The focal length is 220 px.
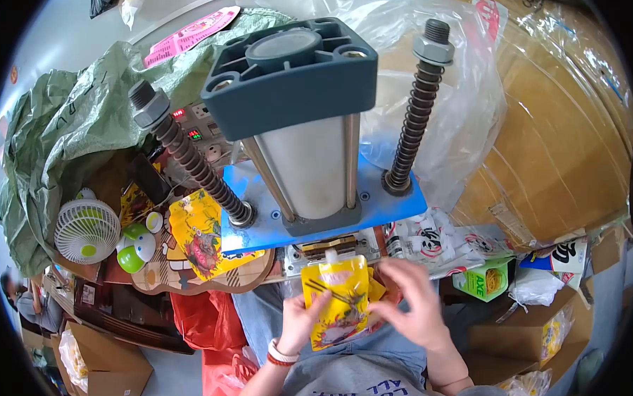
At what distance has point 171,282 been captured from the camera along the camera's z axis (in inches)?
17.43

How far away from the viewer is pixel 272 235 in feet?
0.743

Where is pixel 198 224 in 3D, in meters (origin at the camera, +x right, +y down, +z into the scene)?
(-0.270, 0.060, 0.438)

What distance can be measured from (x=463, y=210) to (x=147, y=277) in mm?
784

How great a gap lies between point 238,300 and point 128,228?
1.374 feet

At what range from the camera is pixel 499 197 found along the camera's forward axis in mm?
217

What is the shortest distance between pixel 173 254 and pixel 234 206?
42.6 centimetres

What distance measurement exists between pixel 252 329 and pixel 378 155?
48.2 cm

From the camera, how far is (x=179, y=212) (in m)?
0.438

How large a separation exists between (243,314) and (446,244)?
501mm

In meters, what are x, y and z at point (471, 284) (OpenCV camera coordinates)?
(0.377, 0.213, 0.396)

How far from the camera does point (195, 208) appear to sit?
0.448 metres

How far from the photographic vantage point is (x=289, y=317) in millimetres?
318

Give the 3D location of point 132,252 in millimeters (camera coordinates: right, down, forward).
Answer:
(-546, 165, 448)

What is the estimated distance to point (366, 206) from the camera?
0.228 metres

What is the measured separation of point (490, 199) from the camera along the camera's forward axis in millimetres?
236

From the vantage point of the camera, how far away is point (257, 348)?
17.02 inches

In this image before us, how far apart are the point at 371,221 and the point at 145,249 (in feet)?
2.017
